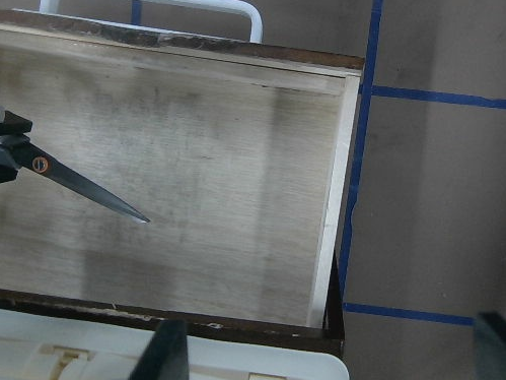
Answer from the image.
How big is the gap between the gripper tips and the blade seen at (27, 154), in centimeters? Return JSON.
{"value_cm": 22.8}
